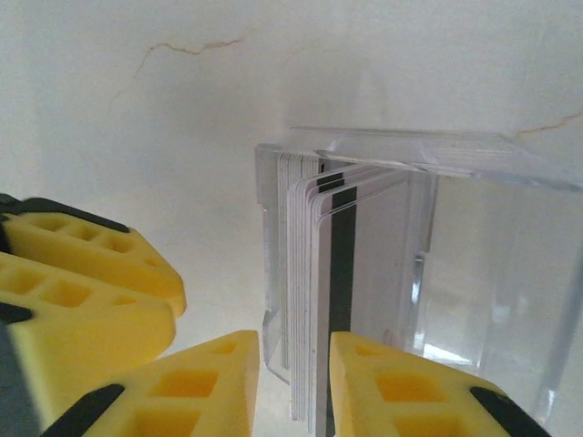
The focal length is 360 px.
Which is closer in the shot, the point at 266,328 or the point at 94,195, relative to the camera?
the point at 266,328

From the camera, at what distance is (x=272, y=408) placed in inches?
9.62

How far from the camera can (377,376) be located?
0.227 feet

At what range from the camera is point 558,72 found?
4.44 inches

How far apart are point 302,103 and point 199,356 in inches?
4.94

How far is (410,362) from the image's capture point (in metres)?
0.07

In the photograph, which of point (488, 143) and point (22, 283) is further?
point (488, 143)

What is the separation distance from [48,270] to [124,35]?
7.02 inches

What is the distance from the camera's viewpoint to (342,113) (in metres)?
0.16

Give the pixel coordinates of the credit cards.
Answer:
(319, 300)

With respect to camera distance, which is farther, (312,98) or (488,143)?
(312,98)

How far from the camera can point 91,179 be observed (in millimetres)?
290

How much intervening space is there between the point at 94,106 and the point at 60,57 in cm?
4.9

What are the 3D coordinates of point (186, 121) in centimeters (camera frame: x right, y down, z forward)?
(-6.1, -5.7, 21.1)

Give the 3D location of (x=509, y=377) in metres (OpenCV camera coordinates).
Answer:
(0.092, 0.067, 0.149)

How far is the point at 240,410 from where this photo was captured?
0.07 metres

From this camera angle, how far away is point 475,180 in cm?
13.5
